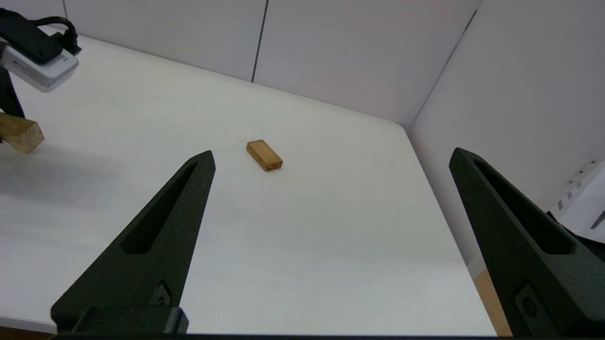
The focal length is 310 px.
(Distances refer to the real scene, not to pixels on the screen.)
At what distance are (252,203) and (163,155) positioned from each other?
148 millimetres

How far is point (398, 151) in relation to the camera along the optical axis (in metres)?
0.616

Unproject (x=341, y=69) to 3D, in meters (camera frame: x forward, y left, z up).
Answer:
(0.639, -0.079, 0.212)

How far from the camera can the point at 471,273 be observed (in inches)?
16.69

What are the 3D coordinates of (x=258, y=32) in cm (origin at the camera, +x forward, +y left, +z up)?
(60.2, 8.9, 27.2)

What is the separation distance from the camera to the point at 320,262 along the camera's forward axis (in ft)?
1.150

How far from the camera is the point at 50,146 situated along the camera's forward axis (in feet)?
1.263

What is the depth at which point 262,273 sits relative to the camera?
31.9 centimetres

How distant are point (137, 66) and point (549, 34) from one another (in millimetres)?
685

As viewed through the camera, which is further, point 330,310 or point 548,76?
point 548,76

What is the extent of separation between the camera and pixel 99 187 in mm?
353

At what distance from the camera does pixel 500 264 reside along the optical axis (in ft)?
0.284

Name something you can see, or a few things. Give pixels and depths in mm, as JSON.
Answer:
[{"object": "flat bar", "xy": [264, 155], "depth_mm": 463}]

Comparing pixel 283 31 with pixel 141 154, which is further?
pixel 283 31

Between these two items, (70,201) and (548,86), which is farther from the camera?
(548,86)

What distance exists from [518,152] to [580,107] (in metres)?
0.082

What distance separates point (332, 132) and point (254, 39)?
0.244 m

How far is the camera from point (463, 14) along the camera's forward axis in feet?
1.856
